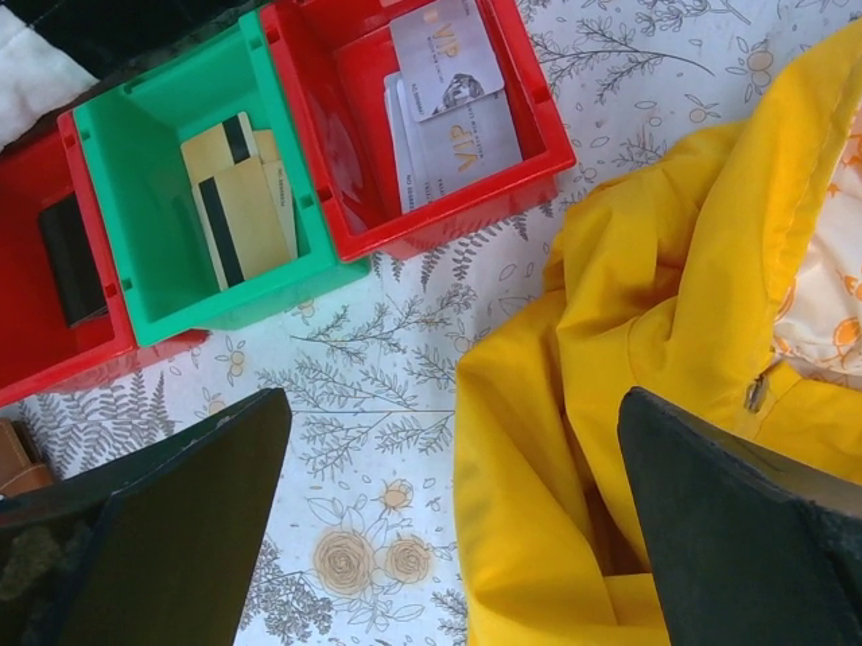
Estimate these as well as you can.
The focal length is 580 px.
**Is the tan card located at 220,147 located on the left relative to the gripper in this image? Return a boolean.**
True

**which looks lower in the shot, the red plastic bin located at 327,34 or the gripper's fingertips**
The gripper's fingertips are lower in the shot.

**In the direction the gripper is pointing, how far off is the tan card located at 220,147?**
The approach depth from the fingertips to the tan card located at 220,147 is about 10 inches.

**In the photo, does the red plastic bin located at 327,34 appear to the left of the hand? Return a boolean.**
True

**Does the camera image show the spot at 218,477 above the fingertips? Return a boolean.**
False.

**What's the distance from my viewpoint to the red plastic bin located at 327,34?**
The camera depth at the red plastic bin located at 327,34 is 14 inches.

